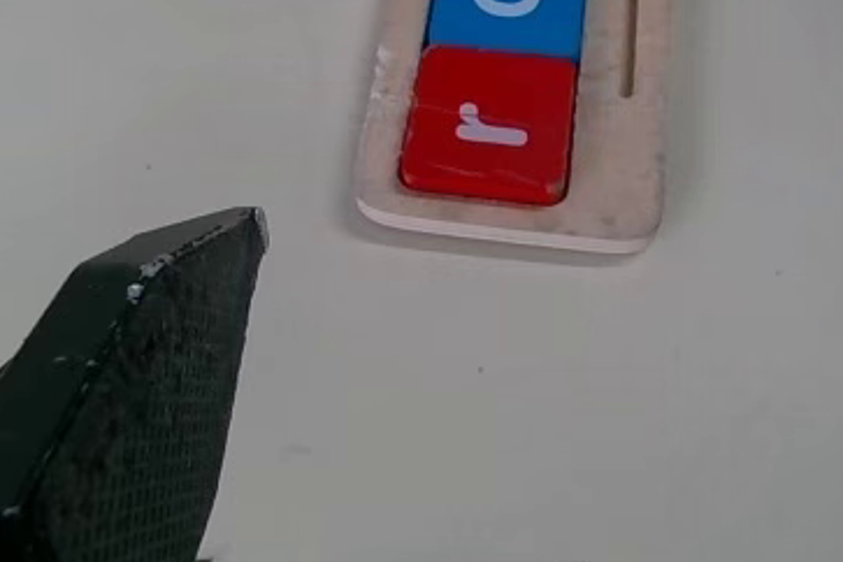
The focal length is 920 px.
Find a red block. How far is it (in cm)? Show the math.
Pixel: (493, 112)
Edges: (408, 115), (570, 134)
Apparent size = sqrt((570 - 408)^2 + (134 - 115)^2) = 163 px
True size ≈ 3.1 cm
Distance = focal length * true size / apparent size = 920 * 3.1 / 163 = 17.5 cm
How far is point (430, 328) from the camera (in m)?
0.165
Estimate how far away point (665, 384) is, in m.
0.163
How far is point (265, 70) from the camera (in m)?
0.186
